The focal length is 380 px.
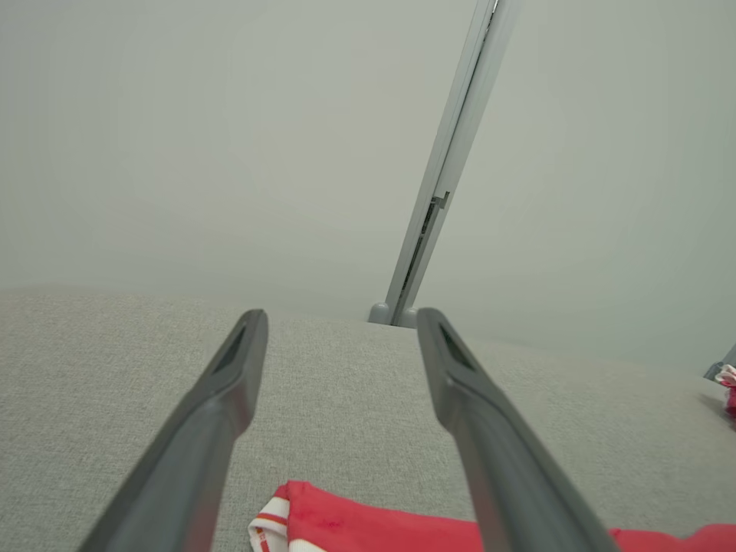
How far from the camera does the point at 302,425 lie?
11.28 inches

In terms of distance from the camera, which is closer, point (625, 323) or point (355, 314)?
point (355, 314)

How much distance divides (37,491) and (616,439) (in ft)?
1.494

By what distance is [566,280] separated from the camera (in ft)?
2.824

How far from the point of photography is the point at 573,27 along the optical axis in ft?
2.086

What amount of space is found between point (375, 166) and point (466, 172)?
17.7cm

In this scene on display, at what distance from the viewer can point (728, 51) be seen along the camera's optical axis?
68.2cm

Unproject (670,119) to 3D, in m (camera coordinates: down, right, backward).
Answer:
(-0.302, 0.584, -0.727)

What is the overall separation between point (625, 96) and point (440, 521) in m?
0.800

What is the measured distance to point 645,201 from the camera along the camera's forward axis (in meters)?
0.798

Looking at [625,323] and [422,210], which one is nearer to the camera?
[422,210]

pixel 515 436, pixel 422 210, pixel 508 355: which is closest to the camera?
pixel 515 436

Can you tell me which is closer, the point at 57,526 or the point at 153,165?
the point at 57,526

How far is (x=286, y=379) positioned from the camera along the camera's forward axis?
33.1cm

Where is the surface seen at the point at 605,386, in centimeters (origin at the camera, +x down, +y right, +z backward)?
(13.6, 29.0, -47.2)

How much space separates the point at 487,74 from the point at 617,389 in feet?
1.739

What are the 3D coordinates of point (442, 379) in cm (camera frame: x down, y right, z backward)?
(2.2, 1.6, -8.0)

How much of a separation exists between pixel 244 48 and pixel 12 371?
1.757 feet

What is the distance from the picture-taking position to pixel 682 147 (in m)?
0.756

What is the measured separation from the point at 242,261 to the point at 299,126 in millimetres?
279

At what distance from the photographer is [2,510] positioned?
7.19 inches

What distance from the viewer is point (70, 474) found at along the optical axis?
0.210m

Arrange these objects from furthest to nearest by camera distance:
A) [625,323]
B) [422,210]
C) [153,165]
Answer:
[625,323] > [422,210] > [153,165]
